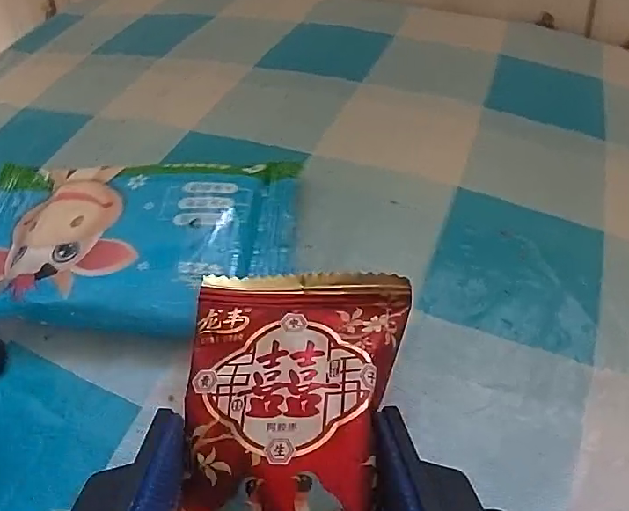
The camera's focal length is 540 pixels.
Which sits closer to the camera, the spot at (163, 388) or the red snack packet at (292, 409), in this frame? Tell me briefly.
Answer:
The red snack packet at (292, 409) sits closer.
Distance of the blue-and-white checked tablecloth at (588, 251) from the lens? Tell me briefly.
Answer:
Around 16.4 centimetres.
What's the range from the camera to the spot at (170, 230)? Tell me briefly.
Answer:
That's 16.3 centimetres.
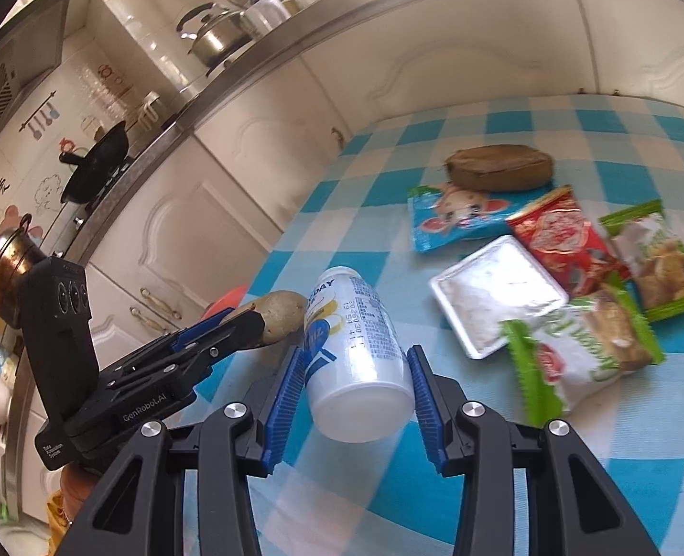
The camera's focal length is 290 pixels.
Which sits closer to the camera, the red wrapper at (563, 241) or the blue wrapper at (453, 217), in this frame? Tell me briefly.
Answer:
The red wrapper sits closer.
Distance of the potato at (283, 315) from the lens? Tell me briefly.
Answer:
Around 19.4 centimetres.
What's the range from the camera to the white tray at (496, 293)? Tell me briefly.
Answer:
That's 14.9 centimetres.
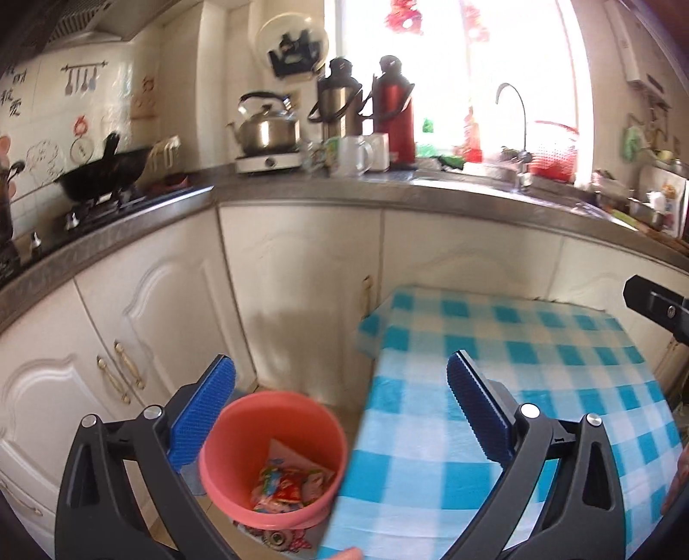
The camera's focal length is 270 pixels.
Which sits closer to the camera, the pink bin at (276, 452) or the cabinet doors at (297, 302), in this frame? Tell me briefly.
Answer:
The pink bin sits closer.
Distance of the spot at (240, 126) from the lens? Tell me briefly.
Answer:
Around 70.3 centimetres.
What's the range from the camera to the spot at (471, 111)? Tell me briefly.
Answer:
That's 79.1 centimetres.
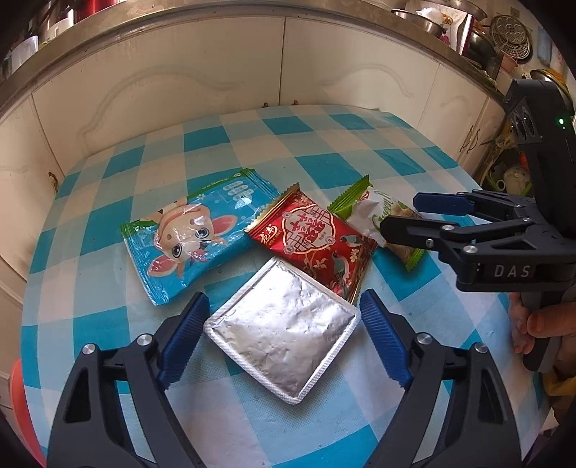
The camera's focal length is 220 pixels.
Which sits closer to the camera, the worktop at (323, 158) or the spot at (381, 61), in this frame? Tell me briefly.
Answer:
The worktop at (323, 158) sits closer.
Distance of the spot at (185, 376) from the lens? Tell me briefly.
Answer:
Around 9.2 centimetres.
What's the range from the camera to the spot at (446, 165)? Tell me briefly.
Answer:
That's 26.2 centimetres.
